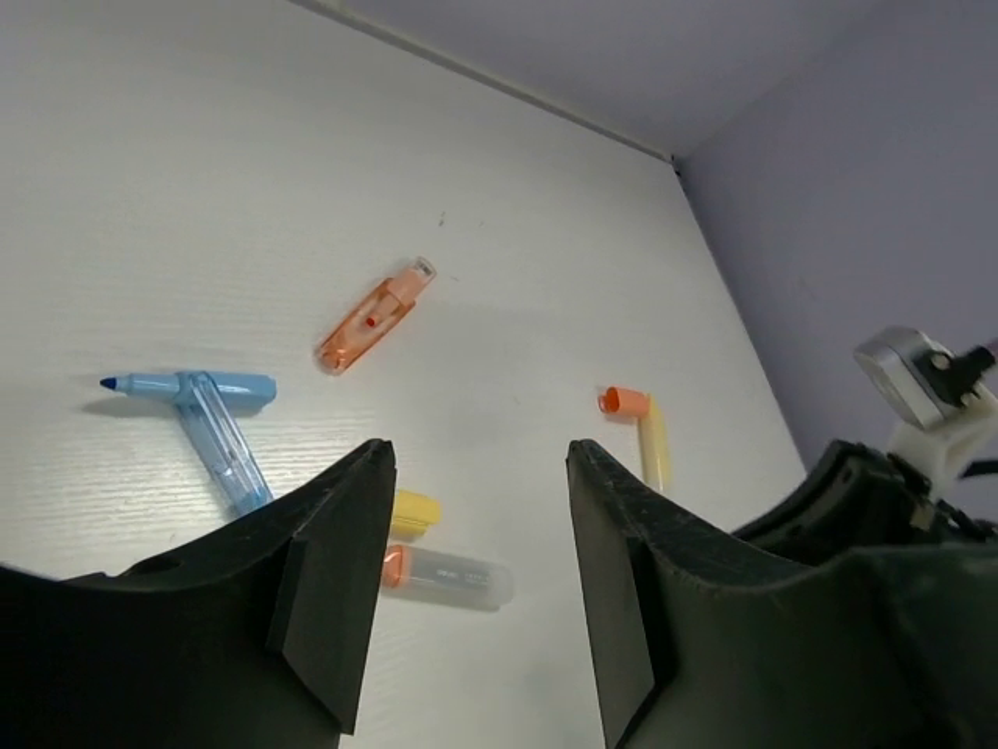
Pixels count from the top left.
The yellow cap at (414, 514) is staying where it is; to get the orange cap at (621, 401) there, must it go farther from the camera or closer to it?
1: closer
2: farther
1
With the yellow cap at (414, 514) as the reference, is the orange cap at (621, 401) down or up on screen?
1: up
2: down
1
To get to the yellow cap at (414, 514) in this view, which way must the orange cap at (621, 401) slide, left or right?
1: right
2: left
2
